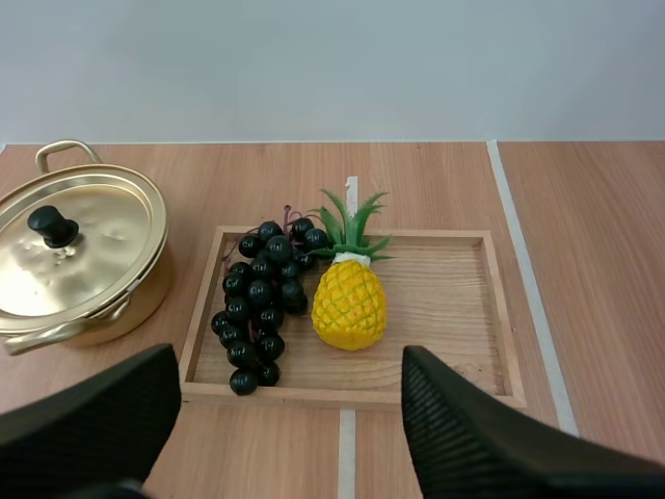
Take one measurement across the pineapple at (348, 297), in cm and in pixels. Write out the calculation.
True size ≈ 10.8 cm
Endpoints: (347, 349), (352, 216)
Apparent size = √((352 − 347)² + (349 − 216)²) = 133 px
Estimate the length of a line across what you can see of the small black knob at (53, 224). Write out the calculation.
True size ≈ 2.3 cm
Endpoints: (44, 238), (61, 214)
Apparent size = √((61 − 44)² + (238 − 214)²) = 29 px
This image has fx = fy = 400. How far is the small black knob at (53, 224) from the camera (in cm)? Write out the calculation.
Distance = focal length × true size / apparent size = 400 × 2.3 / 29 = 31.7 cm
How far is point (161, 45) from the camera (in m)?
0.396
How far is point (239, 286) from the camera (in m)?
0.320
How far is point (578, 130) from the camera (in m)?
0.457
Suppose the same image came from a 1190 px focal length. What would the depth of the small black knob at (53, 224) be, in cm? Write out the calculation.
Distance = focal length × true size / apparent size = 1190 × 2.3 / 29 = 94.4 cm
